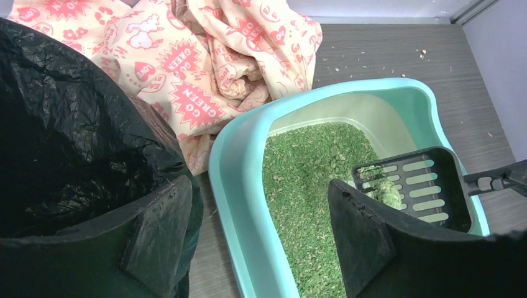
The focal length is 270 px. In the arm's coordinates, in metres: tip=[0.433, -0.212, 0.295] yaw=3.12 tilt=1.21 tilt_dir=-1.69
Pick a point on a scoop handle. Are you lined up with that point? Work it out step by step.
Scoop handle: at (508, 176)
Going straight down, the gripper lands at: (220, 212)
Gap right in the image ≈ 0.281 m
Gap up in the image ≈ 0.033 m
Image right, in the arm's axes = (cos(yaw), sin(yaw)) = (cos(3.12), sin(3.12)) = (-1.000, 0.022)
Image up, in the arm's axes = (-sin(yaw), cos(yaw)) = (-0.022, -1.000)
Move = gap right · image right + gap up · image up = 0.281 · (-1.000, 0.022) + 0.033 · (-0.022, -1.000) = (-0.282, -0.027) m
Goal = tip + move = (0.433, -0.212) + (-0.282, -0.027) = (0.151, -0.239) m
Length of the move = √((-0.282)² + (-0.027)²) = 0.283 m
Lined up (within 0.02 m)? 0.283 ≥ 0.02, so no
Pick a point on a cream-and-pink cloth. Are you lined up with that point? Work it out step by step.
Cream-and-pink cloth: at (209, 57)
Going straight down, the gripper lands at: (220, 212)
Gap right in the image ≈ -0.025 m
Gap up in the image ≈ 0.237 m
Image right, in the arm's axes = (cos(yaw), sin(yaw)) = (cos(3.12), sin(3.12)) = (-1.000, 0.022)
Image up, in the arm's axes = (-sin(yaw), cos(yaw)) = (-0.022, -1.000)
Move = gap right · image right + gap up · image up = -0.025 · (-1.000, 0.022) + 0.237 · (-0.022, -1.000) = (0.020, -0.238) m
Goal = tip + move = (0.433, -0.212) + (0.020, -0.238) = (0.453, -0.450) m
Length of the move = √(0.020² + (-0.238)²) = 0.239 m
Lined up (within 0.02 m)? 0.239 ≥ 0.02, so no
